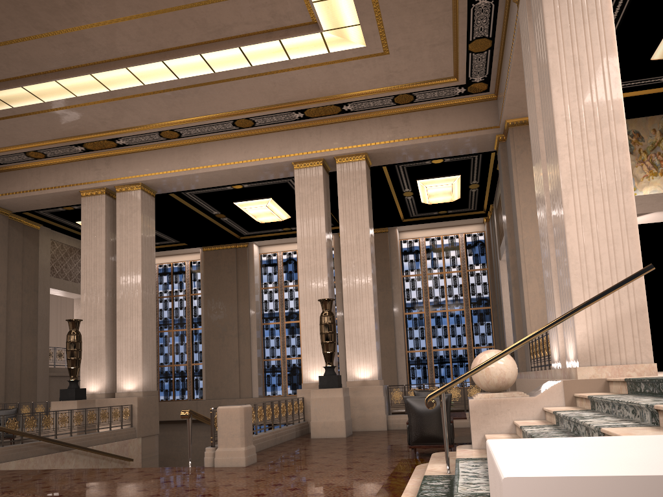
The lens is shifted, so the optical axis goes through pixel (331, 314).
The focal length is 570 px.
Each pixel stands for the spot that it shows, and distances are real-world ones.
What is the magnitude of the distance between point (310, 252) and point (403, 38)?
195 inches

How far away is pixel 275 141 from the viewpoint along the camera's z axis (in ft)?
44.8

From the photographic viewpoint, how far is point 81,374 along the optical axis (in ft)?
47.0

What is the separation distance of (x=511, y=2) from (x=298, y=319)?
13.4 meters

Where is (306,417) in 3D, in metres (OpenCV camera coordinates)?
(-0.55, 2.29, 12.65)

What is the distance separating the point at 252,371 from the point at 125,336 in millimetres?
6865

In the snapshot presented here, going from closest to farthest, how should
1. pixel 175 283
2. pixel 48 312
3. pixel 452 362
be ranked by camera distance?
pixel 48 312 → pixel 452 362 → pixel 175 283

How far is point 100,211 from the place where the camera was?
48.2 ft

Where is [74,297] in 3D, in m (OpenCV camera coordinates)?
(-8.94, -0.58, 19.80)

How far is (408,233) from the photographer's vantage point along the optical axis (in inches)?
800

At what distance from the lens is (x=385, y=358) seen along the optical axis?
19402 millimetres

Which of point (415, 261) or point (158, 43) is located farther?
point (415, 261)

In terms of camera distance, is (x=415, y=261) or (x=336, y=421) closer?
(x=336, y=421)

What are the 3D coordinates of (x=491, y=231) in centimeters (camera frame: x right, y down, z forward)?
(520, -266, 1851)

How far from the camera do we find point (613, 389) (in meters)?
5.54

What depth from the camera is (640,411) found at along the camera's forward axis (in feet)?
12.1

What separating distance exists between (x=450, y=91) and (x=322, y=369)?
674 cm

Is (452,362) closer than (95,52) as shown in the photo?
No

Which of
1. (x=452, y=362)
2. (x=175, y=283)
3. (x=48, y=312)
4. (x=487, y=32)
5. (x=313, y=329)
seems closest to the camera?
(x=487, y=32)

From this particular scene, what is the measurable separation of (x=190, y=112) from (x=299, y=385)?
1071 centimetres

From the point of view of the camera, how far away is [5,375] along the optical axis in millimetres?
15789

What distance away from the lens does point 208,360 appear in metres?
20.8

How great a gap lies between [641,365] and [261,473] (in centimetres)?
440
